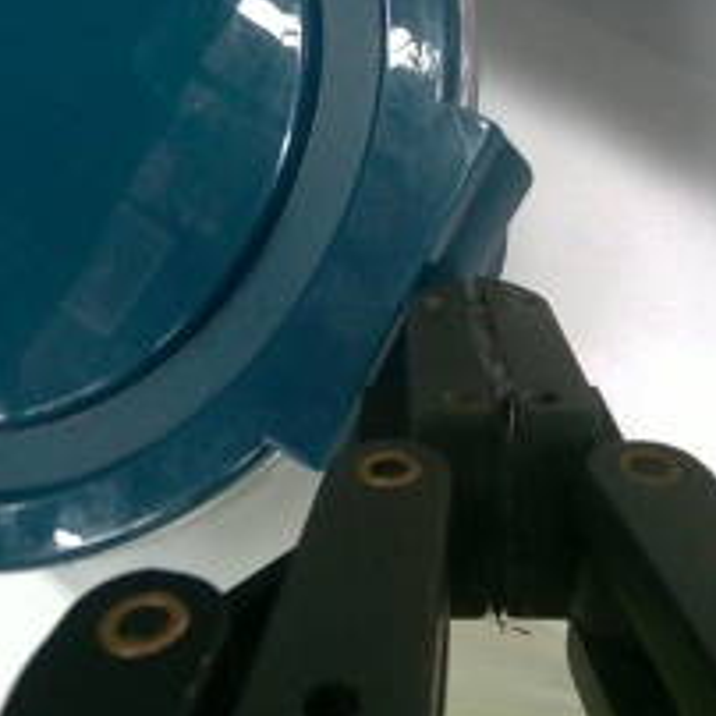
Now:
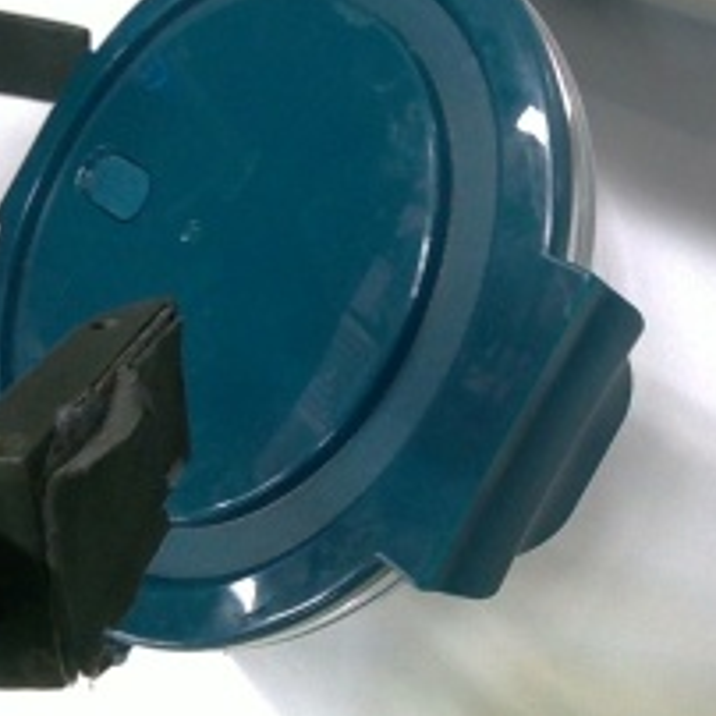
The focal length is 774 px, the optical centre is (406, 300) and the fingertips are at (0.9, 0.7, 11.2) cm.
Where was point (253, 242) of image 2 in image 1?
[68, 84]
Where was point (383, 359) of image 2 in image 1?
[252, 225]
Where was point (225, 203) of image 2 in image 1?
[23, 34]
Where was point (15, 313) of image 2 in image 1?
out of view
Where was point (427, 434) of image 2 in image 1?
[312, 301]
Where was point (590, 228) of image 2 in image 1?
[474, 75]
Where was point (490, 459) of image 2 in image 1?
[390, 321]
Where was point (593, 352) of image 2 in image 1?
[487, 208]
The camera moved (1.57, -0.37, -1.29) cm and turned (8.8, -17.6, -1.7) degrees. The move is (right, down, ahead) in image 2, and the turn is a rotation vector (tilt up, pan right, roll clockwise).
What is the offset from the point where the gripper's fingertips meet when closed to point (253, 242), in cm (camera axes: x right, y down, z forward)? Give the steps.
Match in image 1: (68, 84)
Lens distortion: small
With the camera's turn undone = (68, 84) rotated by (-8.8, 17.6, 1.7) degrees = (335, 215)
Disparity in x = 335 − 253 = 82 px
Pixels from centre = 335 − 406 = -71 px
Depth = (focal length × move right − pixels from centre × move ahead) ÷ disparity = (774 × 1.57 − (-71) × (-1.29)) ÷ 82 = (1215.18 − 91.59) ÷ 82 = 1123.59 ÷ 82 = 13.7 cm
Right of the camera = (x − centre x) × depth ÷ focal length = (253 − 406) × 13.7 ÷ 774 = -2.7 cm
Down from the camera = (y − centre y) × depth ÷ focal length = (242 − 300) × 13.7 ÷ 774 = -1.0 cm
Offset = (right, down, depth) − fingertips = (-2.7, -1.0, 13.7) − (0.9, 0.7, 11.2) = (-3.6, -1.7, 2.5) cm
Between the fingers? no
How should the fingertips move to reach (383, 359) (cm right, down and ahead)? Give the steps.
Match in image 1: (252, 225)
Lens distortion: small
With the camera's turn undone = (252, 225) rotated by (-8.8, 17.6, 1.7) degrees = (493, 344)
Disparity in x = 493 − 383 = 110 px
Pixels from centre = 493 − 406 = 87 px
Depth = (focal length × move right − pixels from centre × move ahead) ÷ disparity = (774 × 1.57 − 87 × (-1.29)) ÷ 110 = (1215.18 − (-112.23)) ÷ 110 = 1327.41 ÷ 110 = 12.1 cm
Right of the camera = (x − centre x) × depth ÷ focal length = (383 − 406) × 12.1 ÷ 774 = -0.4 cm
Down from the camera = (y − centre y) × depth ÷ focal length = (359 − 300) × 12.1 ÷ 774 = 0.9 cm
Offset = (right, down, depth) − fingertips = (-0.4, 0.9, 12.1) − (0.9, 0.7, 11.2) = (-1.3, 0.2, 0.9) cm
Between the fingers? maybe
